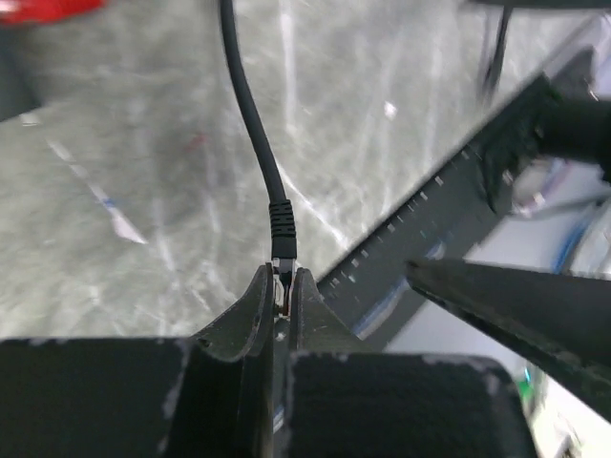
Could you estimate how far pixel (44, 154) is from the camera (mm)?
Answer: 143 mm.
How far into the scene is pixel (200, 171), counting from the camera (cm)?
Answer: 18.4 cm.
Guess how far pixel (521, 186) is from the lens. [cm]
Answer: 40.2 cm.
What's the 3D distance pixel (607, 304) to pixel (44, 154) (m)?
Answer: 0.200 m.
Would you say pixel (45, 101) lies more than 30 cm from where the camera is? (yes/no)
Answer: No.
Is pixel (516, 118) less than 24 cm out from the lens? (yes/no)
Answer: No.
